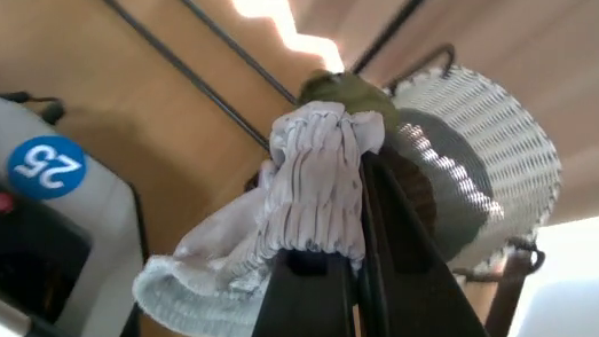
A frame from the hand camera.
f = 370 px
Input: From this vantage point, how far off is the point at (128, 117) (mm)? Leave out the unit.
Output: 900
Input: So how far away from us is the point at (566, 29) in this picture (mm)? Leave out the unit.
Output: 794
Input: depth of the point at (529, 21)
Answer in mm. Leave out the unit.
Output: 820
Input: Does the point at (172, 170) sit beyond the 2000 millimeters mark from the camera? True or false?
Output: false
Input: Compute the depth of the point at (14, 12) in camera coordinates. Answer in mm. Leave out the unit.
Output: 889
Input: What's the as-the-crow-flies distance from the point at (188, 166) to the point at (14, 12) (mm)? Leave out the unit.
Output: 535
